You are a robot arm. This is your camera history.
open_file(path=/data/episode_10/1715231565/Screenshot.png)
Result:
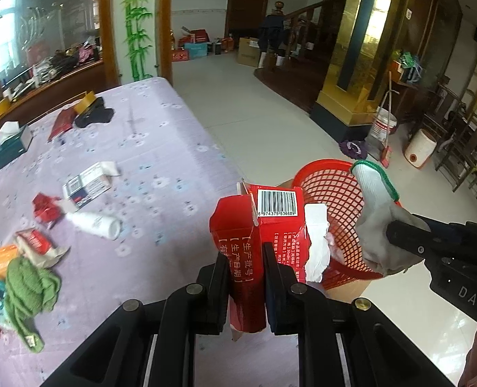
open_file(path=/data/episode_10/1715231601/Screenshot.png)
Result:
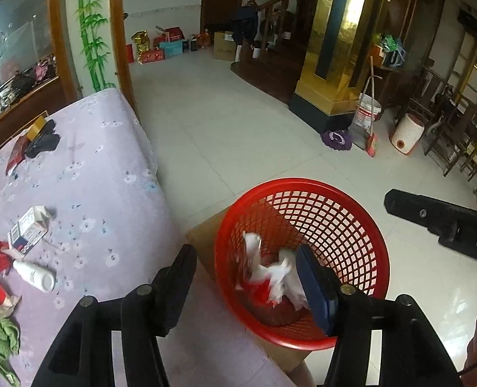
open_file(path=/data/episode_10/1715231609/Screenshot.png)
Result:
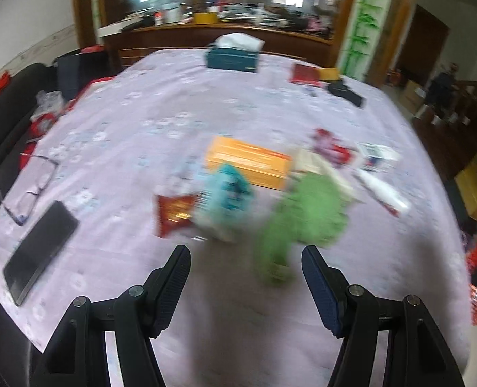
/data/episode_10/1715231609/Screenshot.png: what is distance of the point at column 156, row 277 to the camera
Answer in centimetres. About 8.3 centimeters.
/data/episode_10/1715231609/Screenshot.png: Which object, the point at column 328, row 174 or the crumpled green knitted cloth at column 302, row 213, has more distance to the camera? The point at column 328, row 174 is the more distant one.
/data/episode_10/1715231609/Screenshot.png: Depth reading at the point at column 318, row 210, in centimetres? Roughly 18.8 centimeters.
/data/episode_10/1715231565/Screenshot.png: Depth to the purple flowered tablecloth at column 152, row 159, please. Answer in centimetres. About 33.6 centimeters from the camera.
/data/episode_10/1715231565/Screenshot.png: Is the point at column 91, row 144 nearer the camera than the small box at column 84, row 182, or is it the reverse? That would be the small box at column 84, row 182.
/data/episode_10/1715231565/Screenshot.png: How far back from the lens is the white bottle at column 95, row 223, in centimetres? It's about 21.8 centimeters away.
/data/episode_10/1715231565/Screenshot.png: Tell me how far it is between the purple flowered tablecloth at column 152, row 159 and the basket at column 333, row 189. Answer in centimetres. Approximately 32.5 centimeters.
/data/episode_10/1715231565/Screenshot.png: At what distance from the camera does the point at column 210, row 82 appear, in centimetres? Looks like 243.7 centimeters.
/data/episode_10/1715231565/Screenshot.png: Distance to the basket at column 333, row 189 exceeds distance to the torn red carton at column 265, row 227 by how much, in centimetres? It's 23.4 centimeters farther away.
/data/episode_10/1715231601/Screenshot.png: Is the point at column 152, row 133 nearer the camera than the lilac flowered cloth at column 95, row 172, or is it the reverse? The lilac flowered cloth at column 95, row 172 is in front.
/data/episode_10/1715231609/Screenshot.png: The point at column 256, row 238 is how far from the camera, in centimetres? 22.6 centimeters, roughly.
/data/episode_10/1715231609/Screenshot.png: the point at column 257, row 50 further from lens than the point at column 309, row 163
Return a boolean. True
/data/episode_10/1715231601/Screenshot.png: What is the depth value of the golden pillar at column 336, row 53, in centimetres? Around 120.9 centimeters.
